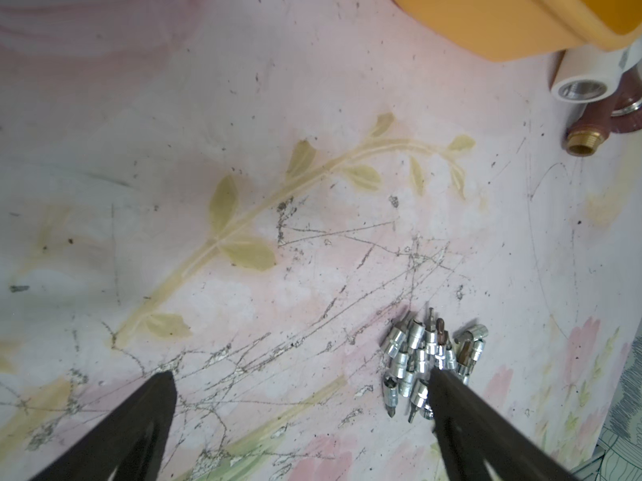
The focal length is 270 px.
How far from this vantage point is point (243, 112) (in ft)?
0.394

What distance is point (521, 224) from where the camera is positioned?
0.262 metres

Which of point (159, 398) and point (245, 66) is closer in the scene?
point (159, 398)

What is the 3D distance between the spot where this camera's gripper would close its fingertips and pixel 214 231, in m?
0.074

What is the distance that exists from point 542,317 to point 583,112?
0.203 m

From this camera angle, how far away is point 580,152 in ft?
0.856

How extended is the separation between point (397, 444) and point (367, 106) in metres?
0.249

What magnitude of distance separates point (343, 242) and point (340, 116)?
2.61 inches

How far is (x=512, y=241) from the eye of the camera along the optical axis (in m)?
0.260

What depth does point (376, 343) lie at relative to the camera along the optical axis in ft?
0.647

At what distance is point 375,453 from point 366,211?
0.610 feet

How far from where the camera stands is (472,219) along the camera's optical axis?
22.2 centimetres

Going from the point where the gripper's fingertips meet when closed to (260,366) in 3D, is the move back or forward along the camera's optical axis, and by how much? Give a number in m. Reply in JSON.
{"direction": "forward", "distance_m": 0.057}

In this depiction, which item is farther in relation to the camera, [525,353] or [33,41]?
[525,353]

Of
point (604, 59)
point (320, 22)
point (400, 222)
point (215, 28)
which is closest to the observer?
point (215, 28)

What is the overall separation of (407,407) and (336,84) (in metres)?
0.235

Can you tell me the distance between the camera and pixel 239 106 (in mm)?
119

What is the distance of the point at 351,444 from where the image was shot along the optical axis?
0.679ft

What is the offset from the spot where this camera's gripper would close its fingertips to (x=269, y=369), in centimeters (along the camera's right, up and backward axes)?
(-2.3, -2.2, -6.0)

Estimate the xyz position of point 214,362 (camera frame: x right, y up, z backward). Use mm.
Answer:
(-56, -59, -138)

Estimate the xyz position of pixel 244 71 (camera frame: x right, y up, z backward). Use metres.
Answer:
(-0.035, 0.071, -0.117)

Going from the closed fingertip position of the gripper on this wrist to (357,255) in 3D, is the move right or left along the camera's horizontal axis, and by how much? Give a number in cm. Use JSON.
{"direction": "right", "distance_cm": 2.9}

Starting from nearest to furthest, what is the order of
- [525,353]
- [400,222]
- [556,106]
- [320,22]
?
1. [320,22]
2. [400,222]
3. [556,106]
4. [525,353]

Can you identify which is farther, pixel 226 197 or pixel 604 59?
pixel 604 59

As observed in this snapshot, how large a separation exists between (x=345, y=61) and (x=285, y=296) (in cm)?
12.2

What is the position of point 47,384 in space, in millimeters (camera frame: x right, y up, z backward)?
(-112, -55, -103)

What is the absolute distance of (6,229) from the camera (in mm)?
88
